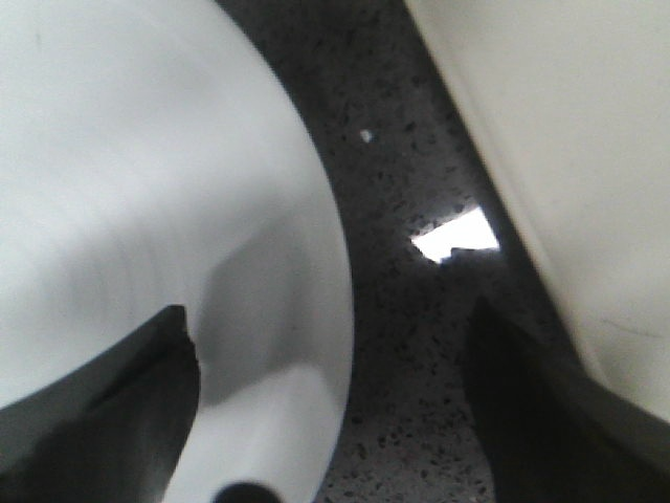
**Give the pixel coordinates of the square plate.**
This photo doesn't show any square plate.

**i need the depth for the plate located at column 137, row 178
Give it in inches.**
4.9 inches

